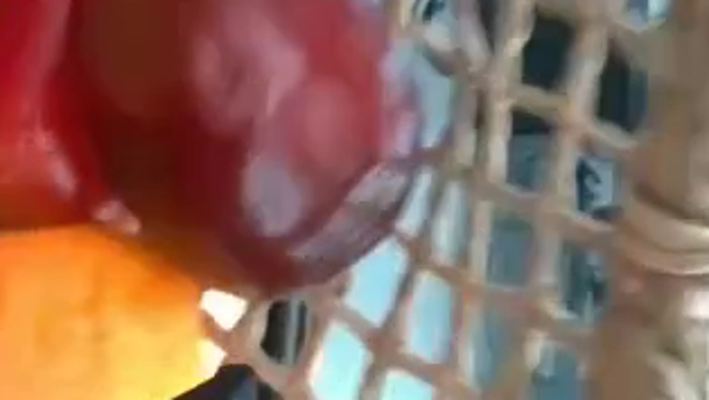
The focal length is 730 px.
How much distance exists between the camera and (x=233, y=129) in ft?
0.513

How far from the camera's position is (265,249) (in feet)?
0.548

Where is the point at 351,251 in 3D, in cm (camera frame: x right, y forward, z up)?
(0.0, 17.7, -1.3)

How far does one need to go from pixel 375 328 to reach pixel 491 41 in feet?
0.278

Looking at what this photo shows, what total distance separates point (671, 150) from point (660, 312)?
1.31 inches

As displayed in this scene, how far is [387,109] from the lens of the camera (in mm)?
176

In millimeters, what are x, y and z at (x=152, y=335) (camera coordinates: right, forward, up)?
(-46, 175, -32)

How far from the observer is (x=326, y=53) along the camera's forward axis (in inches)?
6.48

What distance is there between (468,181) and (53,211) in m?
0.099

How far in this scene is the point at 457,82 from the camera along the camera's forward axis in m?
0.193

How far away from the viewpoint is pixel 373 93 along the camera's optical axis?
17.2 centimetres

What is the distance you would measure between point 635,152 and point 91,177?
121 millimetres

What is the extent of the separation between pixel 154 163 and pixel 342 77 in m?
0.044

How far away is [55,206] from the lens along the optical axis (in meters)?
0.176

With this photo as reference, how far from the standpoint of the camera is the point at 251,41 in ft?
0.513

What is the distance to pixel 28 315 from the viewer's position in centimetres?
16.3

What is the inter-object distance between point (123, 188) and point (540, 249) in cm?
9.8

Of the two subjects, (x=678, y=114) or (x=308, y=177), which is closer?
(x=678, y=114)

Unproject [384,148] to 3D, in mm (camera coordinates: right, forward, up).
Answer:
(8, 175, 12)

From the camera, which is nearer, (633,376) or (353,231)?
(633,376)
